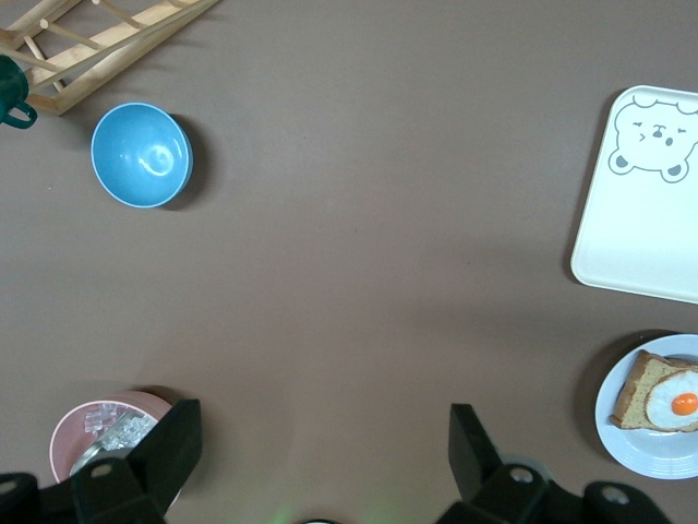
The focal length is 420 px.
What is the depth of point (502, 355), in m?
0.623
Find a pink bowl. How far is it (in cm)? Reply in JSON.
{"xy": [71, 441], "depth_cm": 63.5}
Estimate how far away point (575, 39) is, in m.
0.540
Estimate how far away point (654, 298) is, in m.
0.594
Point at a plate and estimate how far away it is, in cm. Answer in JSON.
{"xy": [636, 246], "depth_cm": 58.0}
